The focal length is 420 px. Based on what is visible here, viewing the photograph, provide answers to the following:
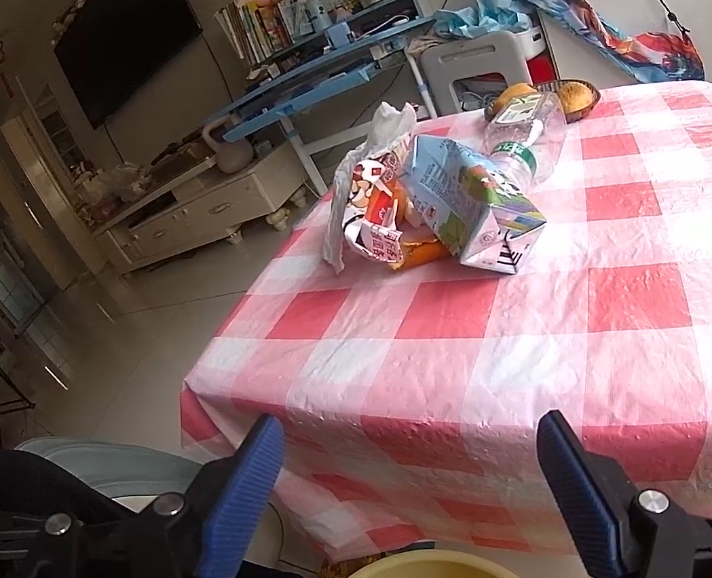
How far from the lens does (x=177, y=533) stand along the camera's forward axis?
67 millimetres

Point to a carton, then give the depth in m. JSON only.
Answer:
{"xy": [465, 197], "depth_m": 0.250}

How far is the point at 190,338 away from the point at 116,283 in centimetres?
168.5

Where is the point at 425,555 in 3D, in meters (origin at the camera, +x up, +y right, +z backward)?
(-0.214, 0.050, -0.282)

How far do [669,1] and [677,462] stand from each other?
1335 millimetres

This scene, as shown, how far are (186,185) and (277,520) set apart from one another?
5.488ft

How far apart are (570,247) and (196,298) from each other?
1.634 m

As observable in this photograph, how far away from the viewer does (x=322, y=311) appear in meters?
0.305

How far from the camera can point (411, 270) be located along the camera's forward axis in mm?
297

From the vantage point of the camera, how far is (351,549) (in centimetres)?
37.8

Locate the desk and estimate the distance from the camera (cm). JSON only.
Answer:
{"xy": [647, 293], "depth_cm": 18.0}

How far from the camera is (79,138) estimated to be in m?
2.400

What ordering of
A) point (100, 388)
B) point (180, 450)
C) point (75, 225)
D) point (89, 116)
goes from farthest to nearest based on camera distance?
point (75, 225), point (89, 116), point (100, 388), point (180, 450)

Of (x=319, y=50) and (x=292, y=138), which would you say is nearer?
(x=319, y=50)

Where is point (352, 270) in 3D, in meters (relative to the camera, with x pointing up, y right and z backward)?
(0.015, -0.003, -0.333)

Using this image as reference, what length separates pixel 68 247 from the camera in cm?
351.3

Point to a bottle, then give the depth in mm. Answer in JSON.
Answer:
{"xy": [522, 137], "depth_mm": 293}

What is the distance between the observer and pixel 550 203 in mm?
287

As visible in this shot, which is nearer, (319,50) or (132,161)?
(319,50)

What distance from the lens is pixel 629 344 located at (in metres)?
0.163
